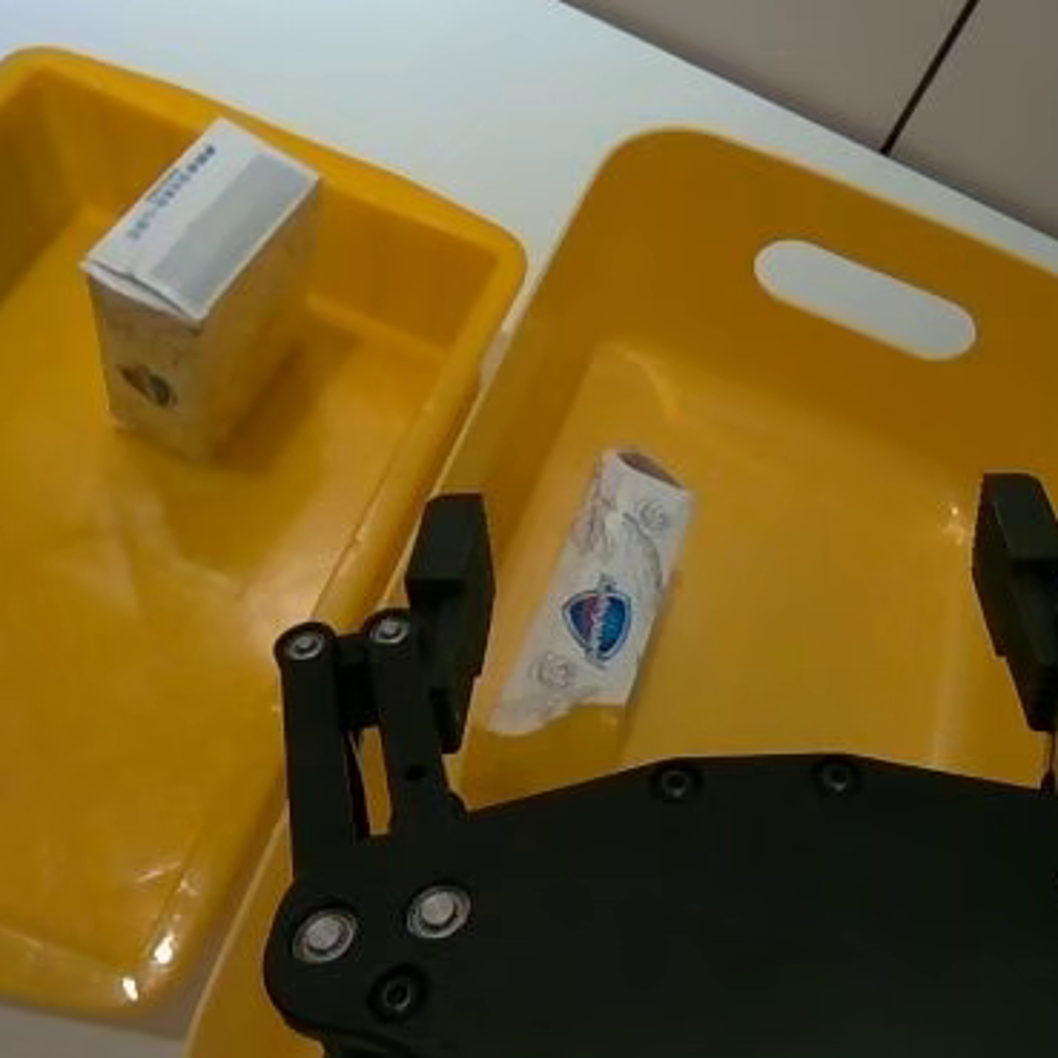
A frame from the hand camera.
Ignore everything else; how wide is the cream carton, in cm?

Roughly 5.1 centimetres.

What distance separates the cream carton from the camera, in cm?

Roughly 29.3 centimetres.

